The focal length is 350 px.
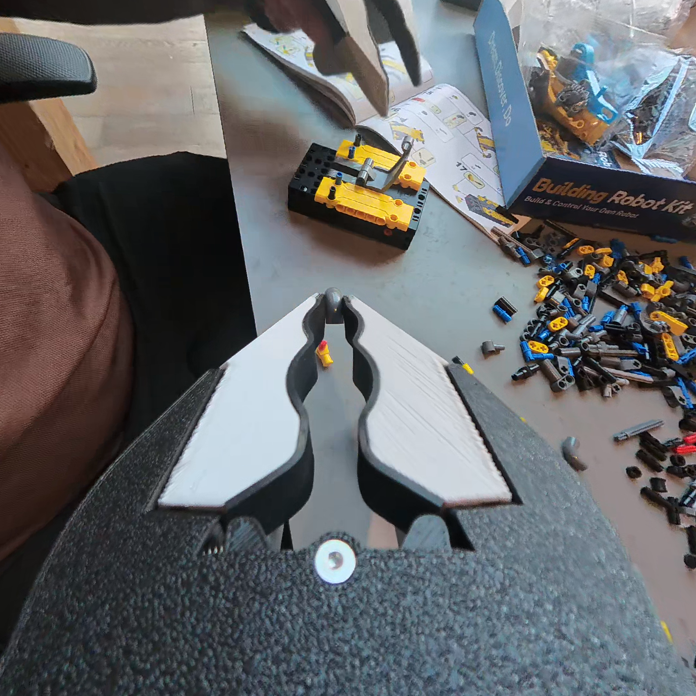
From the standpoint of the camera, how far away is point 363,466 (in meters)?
0.076

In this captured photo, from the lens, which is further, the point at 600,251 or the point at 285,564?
the point at 600,251

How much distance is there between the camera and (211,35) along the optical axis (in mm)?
366

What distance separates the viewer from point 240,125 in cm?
31.9

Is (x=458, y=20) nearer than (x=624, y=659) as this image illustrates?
No

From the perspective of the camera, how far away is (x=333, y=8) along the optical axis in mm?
232

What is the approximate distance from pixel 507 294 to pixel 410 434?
24.9 centimetres

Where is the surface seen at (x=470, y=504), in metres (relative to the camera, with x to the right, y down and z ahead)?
(0.022, 0.028, 0.065)

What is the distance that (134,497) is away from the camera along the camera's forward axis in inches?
2.51

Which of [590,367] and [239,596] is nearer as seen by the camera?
[239,596]

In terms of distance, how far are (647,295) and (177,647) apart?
0.392m

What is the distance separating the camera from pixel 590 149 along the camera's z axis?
375mm

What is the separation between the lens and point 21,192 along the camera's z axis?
227 mm

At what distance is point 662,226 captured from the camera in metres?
0.330

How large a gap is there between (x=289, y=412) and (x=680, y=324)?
0.340m

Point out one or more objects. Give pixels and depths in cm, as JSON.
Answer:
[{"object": "booklet", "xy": [441, 128], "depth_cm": 34.9}, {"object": "small grey connector", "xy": [333, 305], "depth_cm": 15.4}, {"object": "chair armrest", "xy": [8, 65], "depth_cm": 32.6}, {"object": "blue kit box", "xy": [600, 197], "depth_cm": 30.1}]

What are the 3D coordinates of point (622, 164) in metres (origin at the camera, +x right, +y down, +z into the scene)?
(0.288, -0.193, 0.374)

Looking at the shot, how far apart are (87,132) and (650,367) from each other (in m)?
1.586
